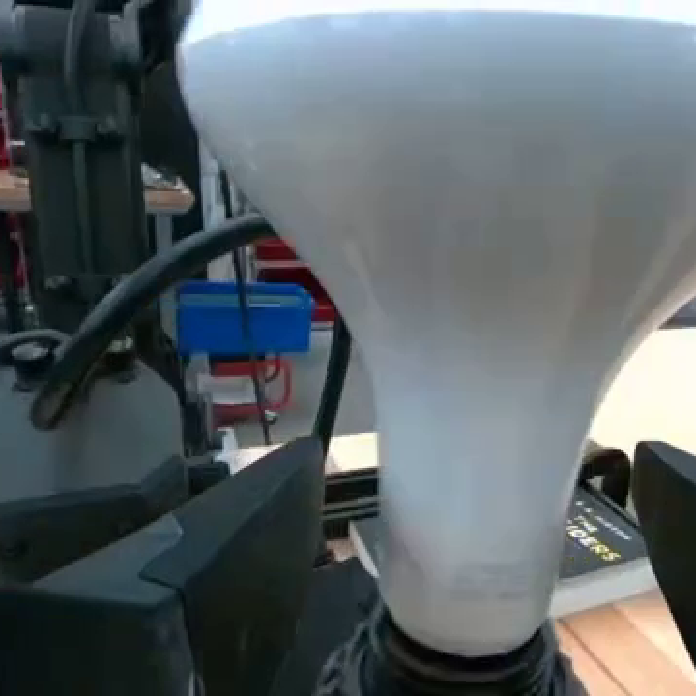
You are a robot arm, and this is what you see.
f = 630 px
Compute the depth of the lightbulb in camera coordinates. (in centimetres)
7.2
